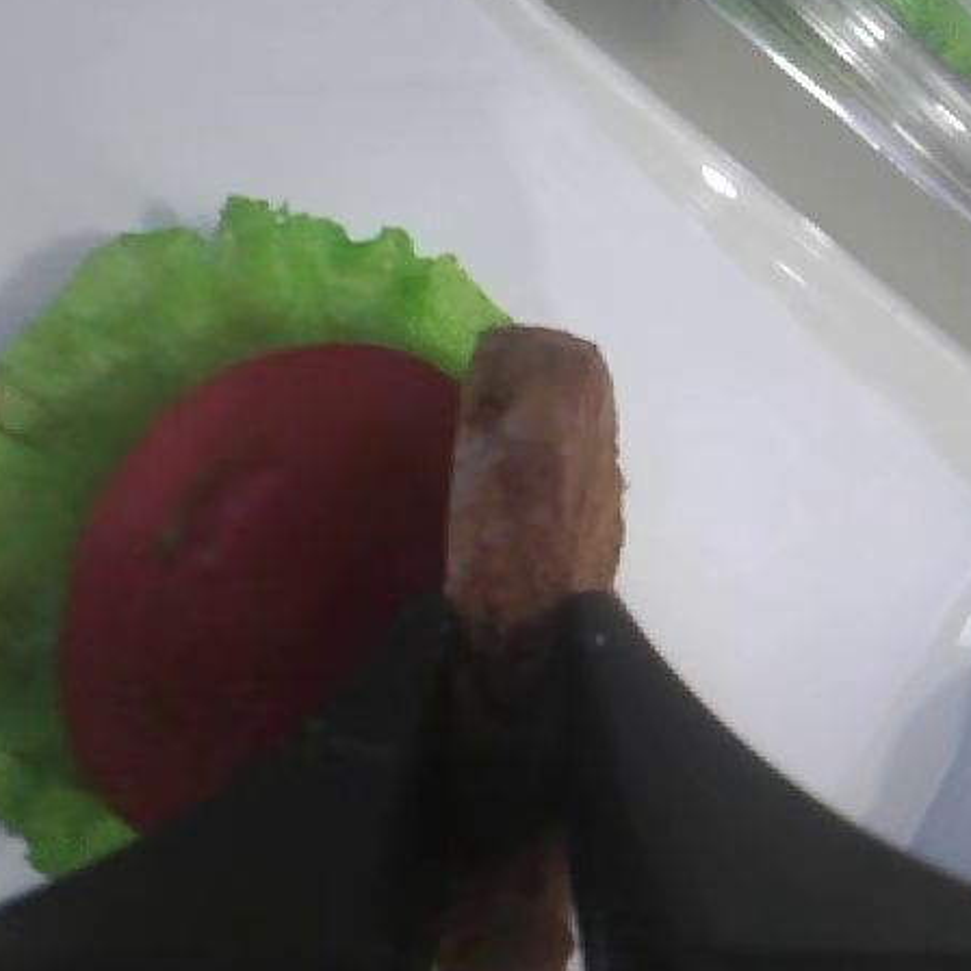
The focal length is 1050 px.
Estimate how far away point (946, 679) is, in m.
0.25
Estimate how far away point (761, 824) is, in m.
0.07
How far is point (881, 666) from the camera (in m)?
0.25
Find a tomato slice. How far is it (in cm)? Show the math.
Pixel: (272, 523)
Edge pixels: (68, 726), (437, 368)
Apparent size = √((437 - 68)² + (726 - 368)²) = 514 px
Real size ≈ 7.7 cm
Depth = focal length · real size / apparent size = 1050 · 7.7 / 514 = 15.7 cm
